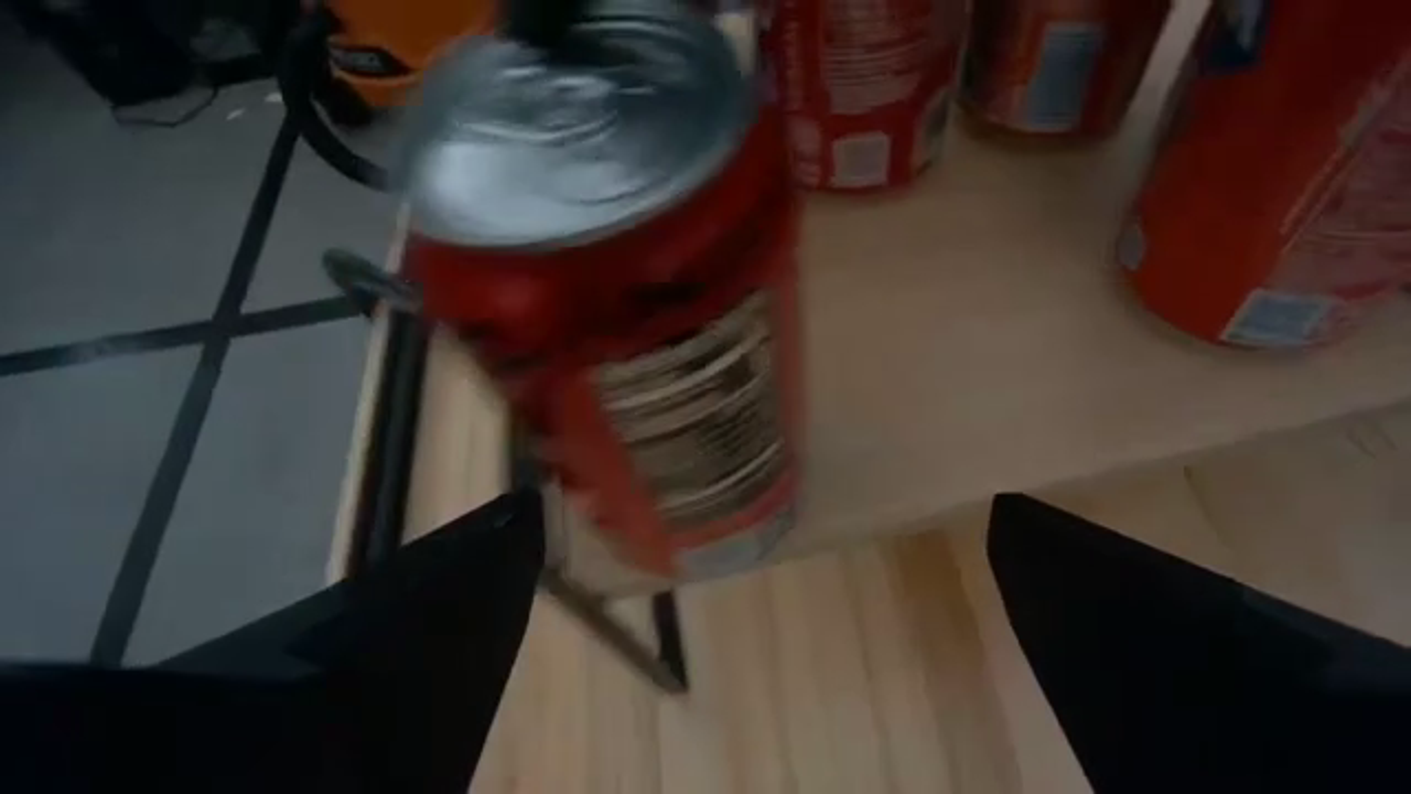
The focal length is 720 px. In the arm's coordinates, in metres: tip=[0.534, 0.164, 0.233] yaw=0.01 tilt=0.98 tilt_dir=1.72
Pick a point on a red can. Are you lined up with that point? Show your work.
Red can: pixel (860, 56)
Spot straight below the gripper: (846, 764)
Offset right in the picture ≈ 0.029 m
Offset up in the picture ≈ 0.147 m
Picture right, in the arm's axes = (cos(yaw), sin(yaw)) = (cos(0.01), sin(0.01)) = (1.000, 0.010)
Picture up, in the arm's axes = (-sin(yaw), cos(yaw)) = (-0.010, 1.000)
Move = offset right × picture right + offset up × picture up = 0.029 × (1.000, 0.010) + 0.147 × (-0.010, 1.000) = (0.028, 0.147) m
Target = tip + move = (0.534, 0.164) + (0.028, 0.147) = (0.562, 0.311) m
Length of the move = √(0.028² + 0.147²) = 0.150 m
Lined up (within 0.02 m)? 0.150 ≥ 0.02, so no
